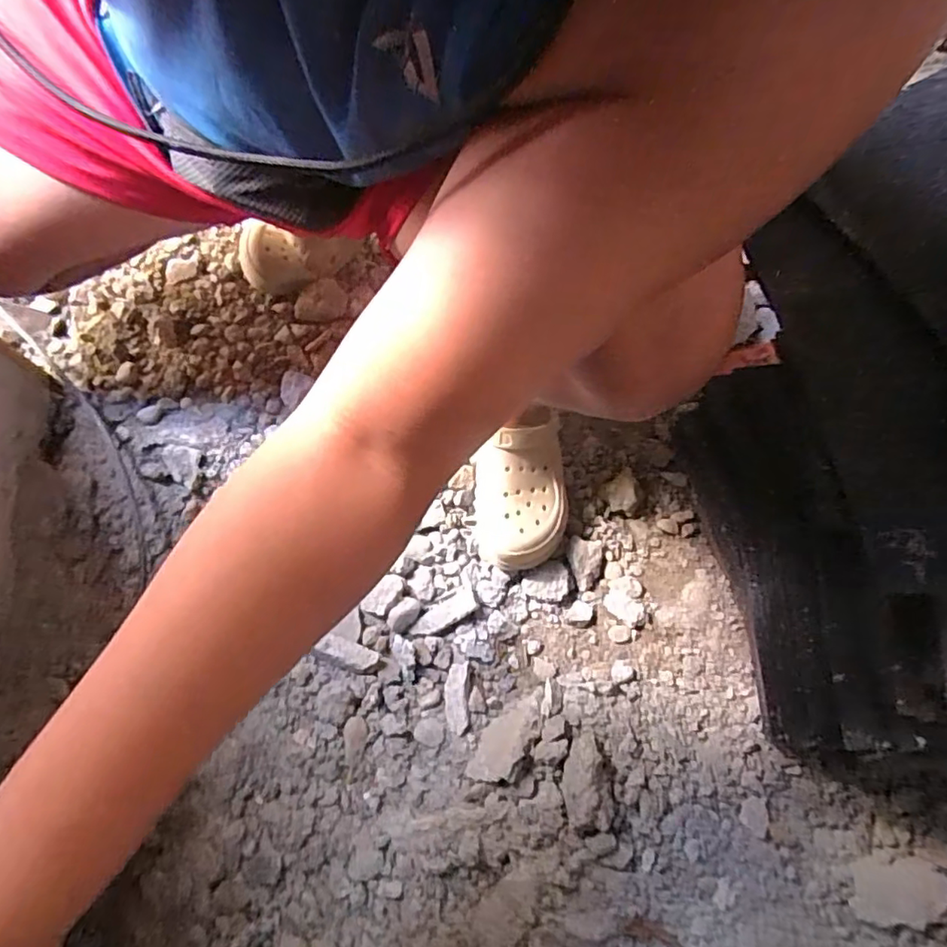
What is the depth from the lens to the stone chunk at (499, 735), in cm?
65.2
